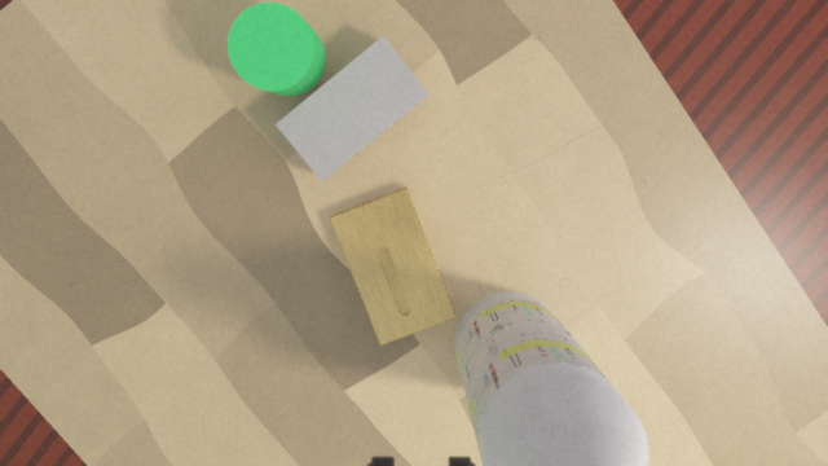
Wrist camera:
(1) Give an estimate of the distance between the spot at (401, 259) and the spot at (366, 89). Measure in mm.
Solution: 97
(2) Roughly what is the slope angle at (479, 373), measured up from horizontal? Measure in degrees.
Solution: 90
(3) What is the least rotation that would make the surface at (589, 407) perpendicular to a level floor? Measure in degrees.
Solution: 26
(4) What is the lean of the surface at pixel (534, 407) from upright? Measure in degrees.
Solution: 26
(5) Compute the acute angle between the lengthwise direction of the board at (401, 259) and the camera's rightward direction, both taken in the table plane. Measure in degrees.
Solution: 69
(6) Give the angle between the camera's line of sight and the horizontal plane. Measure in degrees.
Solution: 81
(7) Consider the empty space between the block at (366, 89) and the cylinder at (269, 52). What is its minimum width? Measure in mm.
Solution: 6
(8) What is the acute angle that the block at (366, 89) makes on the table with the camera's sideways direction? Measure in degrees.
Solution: 38
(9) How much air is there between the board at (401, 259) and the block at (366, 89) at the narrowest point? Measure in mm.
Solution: 21
